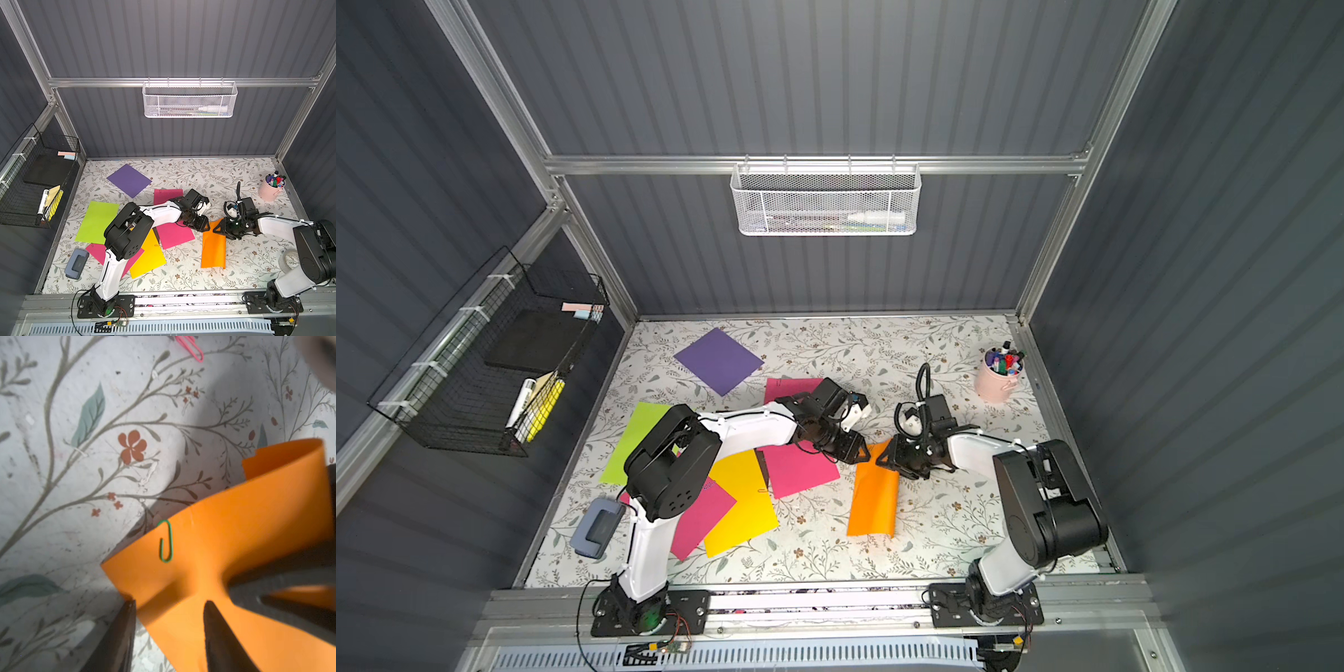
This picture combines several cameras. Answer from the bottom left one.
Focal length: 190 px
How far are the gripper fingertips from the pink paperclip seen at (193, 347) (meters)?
I'd put it at 0.137 m.

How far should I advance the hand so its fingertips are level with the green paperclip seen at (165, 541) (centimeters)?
1.6 cm from the fingertips.

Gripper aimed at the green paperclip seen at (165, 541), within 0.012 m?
no

